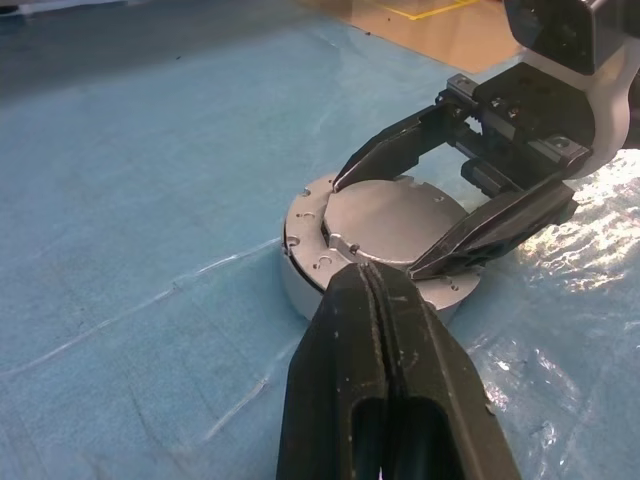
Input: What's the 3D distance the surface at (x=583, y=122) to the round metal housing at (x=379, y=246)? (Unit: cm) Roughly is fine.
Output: Around 10cm.
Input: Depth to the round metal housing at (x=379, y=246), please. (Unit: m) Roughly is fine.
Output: 0.17m.
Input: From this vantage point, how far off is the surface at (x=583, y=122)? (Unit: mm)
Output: It's roughly 162mm from the lens.
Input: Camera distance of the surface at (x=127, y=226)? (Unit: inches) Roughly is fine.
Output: Looks like 8in.
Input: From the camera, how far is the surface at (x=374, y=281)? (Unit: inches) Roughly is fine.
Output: About 3in from the camera.
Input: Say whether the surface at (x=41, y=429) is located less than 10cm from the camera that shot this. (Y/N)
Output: N
